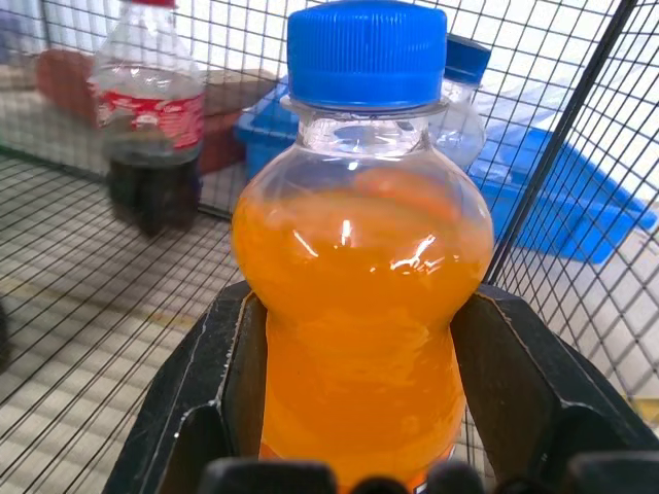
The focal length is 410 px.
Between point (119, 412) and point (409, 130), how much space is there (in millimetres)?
179

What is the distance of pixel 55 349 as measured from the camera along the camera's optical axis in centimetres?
20.2

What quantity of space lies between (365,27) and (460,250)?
4.2 cm

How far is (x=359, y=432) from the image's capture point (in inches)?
3.74

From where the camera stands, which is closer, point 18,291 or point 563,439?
point 563,439

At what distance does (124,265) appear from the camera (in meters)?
0.260

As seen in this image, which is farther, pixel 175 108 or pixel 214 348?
pixel 175 108

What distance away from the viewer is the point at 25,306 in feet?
0.727

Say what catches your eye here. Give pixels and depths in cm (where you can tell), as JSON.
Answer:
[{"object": "blue crate", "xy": [556, 197]}, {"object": "bottle", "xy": [360, 310], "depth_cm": 7.5}]

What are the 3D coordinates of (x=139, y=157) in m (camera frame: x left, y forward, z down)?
(0.116, 0.251, -0.058)

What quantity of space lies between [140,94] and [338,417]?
0.733ft

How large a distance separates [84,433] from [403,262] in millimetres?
169

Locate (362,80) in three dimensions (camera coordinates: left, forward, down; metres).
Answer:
(-0.006, 0.067, -0.028)

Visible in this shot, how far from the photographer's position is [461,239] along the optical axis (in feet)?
0.249

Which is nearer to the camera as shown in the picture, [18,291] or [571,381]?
[571,381]

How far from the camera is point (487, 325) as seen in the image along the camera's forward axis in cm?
8.0

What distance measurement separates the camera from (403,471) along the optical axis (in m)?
0.097

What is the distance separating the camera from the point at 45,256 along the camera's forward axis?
255 mm
